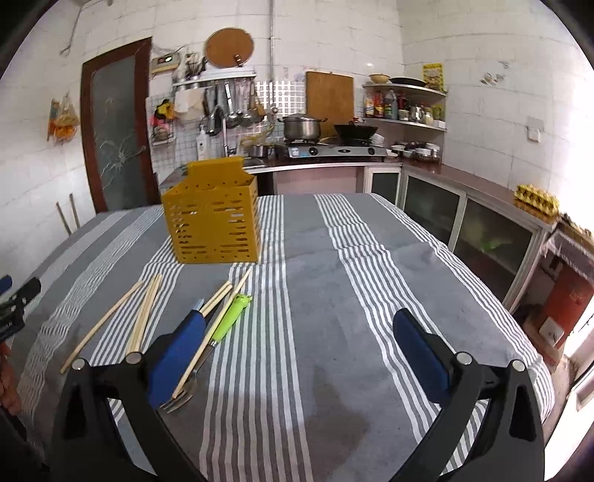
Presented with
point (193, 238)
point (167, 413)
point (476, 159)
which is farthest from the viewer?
point (476, 159)

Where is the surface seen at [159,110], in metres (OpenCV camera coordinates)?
(-0.882, -0.849, 1.074)

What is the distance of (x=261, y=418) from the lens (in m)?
0.154

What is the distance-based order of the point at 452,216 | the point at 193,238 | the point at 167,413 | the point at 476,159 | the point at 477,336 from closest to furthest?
the point at 167,413
the point at 477,336
the point at 193,238
the point at 452,216
the point at 476,159

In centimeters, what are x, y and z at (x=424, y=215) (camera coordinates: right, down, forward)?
(86.8, -19.2, 137.7)

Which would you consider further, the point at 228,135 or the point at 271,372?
the point at 228,135

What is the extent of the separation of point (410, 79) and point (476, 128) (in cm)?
65.5

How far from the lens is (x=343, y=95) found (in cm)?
159.3

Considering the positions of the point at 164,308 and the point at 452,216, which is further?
the point at 452,216

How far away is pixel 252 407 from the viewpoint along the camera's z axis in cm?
16.4

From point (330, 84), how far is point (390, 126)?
724mm

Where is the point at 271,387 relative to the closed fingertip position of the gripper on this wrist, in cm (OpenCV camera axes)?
(-2.6, 9.9, 5.5)

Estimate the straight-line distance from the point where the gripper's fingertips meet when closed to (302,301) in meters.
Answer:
0.167

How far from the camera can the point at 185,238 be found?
352mm

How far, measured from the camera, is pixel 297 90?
149.0 centimetres

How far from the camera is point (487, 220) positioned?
91.0 cm

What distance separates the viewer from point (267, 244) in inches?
16.95

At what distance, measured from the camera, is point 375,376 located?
187 mm

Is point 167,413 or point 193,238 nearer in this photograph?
point 167,413

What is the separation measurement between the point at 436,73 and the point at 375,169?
125.3cm

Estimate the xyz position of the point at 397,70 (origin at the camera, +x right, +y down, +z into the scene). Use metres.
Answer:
(0.986, -1.717, 1.614)

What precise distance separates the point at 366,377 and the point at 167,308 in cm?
26.6

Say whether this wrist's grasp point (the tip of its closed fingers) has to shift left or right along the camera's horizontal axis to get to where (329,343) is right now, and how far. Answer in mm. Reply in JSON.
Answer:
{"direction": "right", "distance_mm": 34}

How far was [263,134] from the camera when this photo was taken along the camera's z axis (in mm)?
1549

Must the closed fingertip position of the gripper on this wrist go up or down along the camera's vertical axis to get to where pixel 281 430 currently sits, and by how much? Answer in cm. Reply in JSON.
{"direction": "down", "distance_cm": 12.1}

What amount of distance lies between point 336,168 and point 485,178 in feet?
3.925

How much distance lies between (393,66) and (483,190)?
5.275 feet
